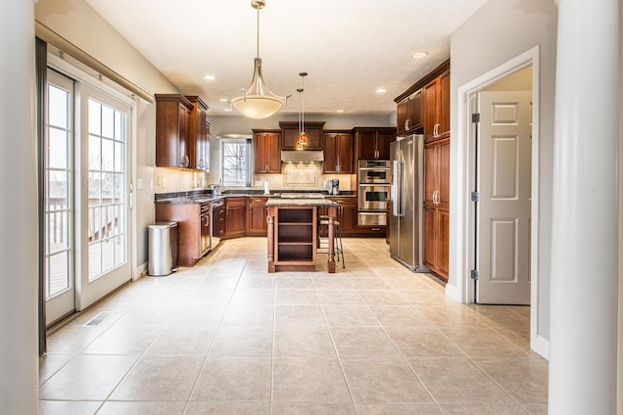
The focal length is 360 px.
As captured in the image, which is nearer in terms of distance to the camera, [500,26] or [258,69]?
[500,26]

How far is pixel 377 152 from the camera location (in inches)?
304

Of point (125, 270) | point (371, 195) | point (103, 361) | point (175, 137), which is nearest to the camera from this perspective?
point (103, 361)

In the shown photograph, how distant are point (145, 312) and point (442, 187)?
3.30 metres

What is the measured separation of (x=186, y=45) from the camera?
159 inches

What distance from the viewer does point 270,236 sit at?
4.70 meters

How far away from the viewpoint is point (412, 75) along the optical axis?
5.18m

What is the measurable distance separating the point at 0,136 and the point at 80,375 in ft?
5.09

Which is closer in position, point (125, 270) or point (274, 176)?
point (125, 270)

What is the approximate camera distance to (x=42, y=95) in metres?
2.32

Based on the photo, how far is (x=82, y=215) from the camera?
316cm

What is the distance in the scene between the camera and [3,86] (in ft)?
3.84

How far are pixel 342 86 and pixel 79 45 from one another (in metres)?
3.73

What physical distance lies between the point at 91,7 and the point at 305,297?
327cm

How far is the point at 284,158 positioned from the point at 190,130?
8.90 ft

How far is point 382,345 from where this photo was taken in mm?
2516

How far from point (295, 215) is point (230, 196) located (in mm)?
2911

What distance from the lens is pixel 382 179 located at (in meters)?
7.71

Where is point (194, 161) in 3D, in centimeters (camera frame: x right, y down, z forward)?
(-180, -71, 554)

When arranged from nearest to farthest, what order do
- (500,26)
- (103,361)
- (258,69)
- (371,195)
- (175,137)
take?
(103,361) < (500,26) < (258,69) < (175,137) < (371,195)

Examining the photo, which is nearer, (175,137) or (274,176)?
(175,137)

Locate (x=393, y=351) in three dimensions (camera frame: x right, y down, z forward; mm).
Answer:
(550, 971, 2424)

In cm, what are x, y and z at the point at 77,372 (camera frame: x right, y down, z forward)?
(-137, 97, 212)
